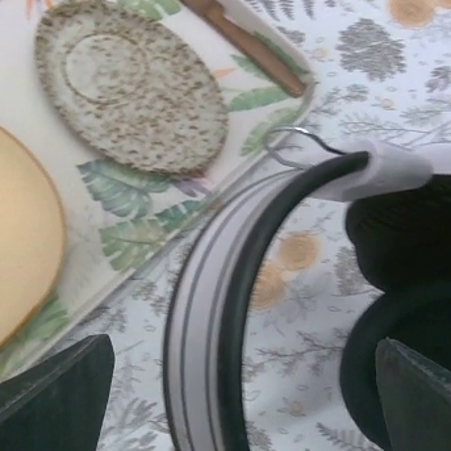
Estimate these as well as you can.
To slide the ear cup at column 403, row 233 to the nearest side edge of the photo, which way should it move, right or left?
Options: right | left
right
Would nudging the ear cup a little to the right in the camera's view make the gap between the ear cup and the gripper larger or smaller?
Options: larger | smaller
larger
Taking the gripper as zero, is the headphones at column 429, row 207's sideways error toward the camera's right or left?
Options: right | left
right
